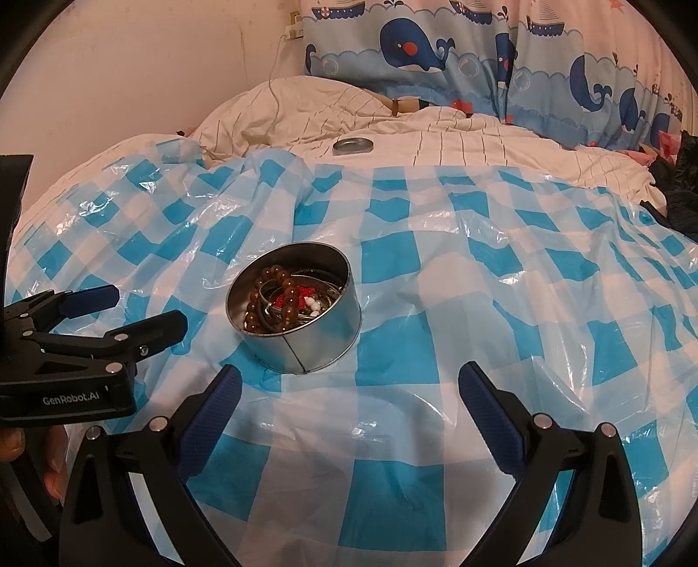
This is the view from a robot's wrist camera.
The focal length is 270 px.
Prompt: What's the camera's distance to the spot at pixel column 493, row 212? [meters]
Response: about 0.299 m

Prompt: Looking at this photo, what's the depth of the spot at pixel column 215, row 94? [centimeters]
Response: about 73.0 cm

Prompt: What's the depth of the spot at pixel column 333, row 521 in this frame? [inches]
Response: about 4.0 in

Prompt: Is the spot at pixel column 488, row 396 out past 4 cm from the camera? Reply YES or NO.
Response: YES

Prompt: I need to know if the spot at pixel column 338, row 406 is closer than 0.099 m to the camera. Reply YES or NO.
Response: NO

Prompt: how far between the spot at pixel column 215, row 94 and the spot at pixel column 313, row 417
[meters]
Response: about 1.137 m

